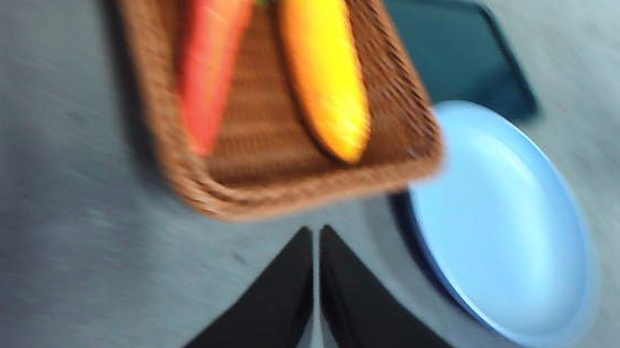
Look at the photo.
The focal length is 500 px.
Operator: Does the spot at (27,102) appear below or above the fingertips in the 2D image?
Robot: above
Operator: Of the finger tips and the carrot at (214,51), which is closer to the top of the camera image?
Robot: the carrot at (214,51)
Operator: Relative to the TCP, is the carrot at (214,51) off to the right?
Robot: no
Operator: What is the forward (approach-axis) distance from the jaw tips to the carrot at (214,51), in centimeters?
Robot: 20.4
